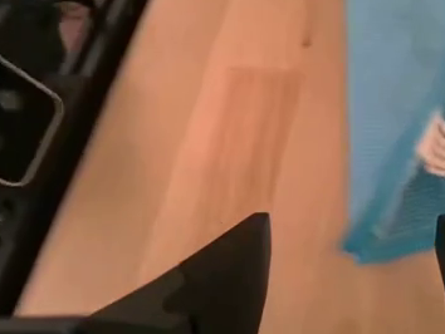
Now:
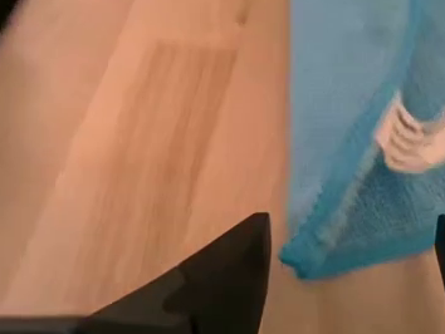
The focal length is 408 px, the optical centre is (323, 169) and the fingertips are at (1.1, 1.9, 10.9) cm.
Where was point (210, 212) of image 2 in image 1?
[287, 213]
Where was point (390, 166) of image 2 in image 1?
[431, 171]
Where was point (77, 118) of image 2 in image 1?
[179, 137]
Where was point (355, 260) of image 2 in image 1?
[405, 249]
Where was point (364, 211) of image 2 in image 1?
[412, 208]
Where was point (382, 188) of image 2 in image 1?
[428, 189]
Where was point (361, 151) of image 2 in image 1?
[409, 159]
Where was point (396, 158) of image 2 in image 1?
[436, 165]
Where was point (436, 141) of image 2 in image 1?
out of view
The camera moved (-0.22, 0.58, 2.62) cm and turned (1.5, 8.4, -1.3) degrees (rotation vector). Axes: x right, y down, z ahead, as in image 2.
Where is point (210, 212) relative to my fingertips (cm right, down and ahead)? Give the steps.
In image 1: (287, 213)
Lens distortion: small
Without the rotation = (287, 213) rotated by (-1.5, -8.4, 1.3) degrees = (224, 224)
Disparity in x = 224 − 210 = 14 px
Pixels from centre = 224 − 323 = -99 px
Depth = (focal length × move right − pixels from centre × move ahead) / disparity = (408 × (-0.22) − (-99) × 2.62) / 14 = (-89.76 − (-259.38)) / 14 = 169.62 / 14 = 12.1 cm
Right of the camera = (x − centre x) × depth / focal length = (210 − 323) × 12.1 / 408 = -3.4 cm
Down from the camera = (y − centre y) × depth / focal length = (212 − 169) × 12.1 / 408 = 1.3 cm
Offset = (right, down, depth) − fingertips = (-3.4, 1.3, 12.1) − (1.1, 1.9, 10.9) = (-4.5, -0.6, 1.2) cm
Would closing now pinch that exact spot? maybe
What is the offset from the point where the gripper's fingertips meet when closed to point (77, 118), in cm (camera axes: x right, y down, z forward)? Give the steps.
In image 1: (179, 137)
Lens distortion: small
Without the rotation = (179, 137) rotated by (-1.5, -8.4, 1.3) degrees = (109, 142)
Disparity in x = 109 − 77 = 32 px
Pixels from centre = 109 − 323 = -214 px
Depth = (focal length × move right − pixels from centre × move ahead) / disparity = (408 × (-0.22) − (-214) × 2.62) / 32 = (-89.76 − (-560.68)) / 32 = 470.92 / 32 = 14.7 cm
Right of the camera = (x − centre x) × depth / focal length = (77 − 323) × 14.7 / 408 = -8.9 cm
Down from the camera = (y − centre y) × depth / focal length = (118 − 169) × 14.7 / 408 = -1.8 cm
Offset = (right, down, depth) − fingertips = (-8.9, -1.8, 14.7) − (1.1, 1.9, 10.9) = (-10.0, -3.7, 3.8) cm
Would closing now pinch that exact spot? no
